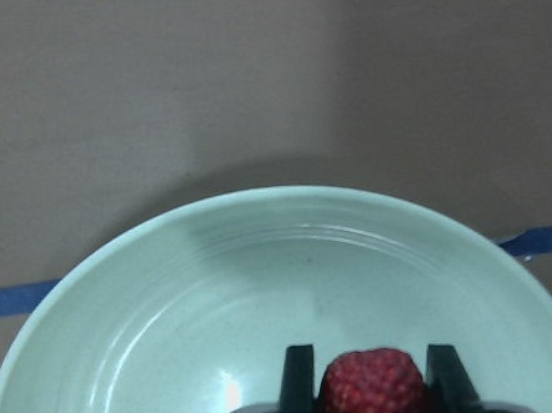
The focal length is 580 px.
So how far away from us is the spot at pixel (312,263) in this picture? Answer: Relative to the camera, the spot at pixel (312,263) sits at a depth of 18.8 cm.
In this picture, how far from the camera is the spot at pixel (423,76)? Answer: The z-distance from the camera to the spot at pixel (423,76) is 18.1 cm.
How far away from the viewer does the spot at pixel (386,81) sit? Answer: Looking through the camera, the spot at pixel (386,81) is about 18.2 cm away.
Can you tell how far the spot at pixel (346,111) is from the camera? Answer: From the viewpoint of this photo, the spot at pixel (346,111) is 18.4 cm away.
what depth is the spot at pixel (73,287) at Answer: The distance from the camera to the spot at pixel (73,287) is 17.7 cm.
what depth is the spot at pixel (305,157) at Answer: From the look of it, the spot at pixel (305,157) is 18.7 cm from the camera.
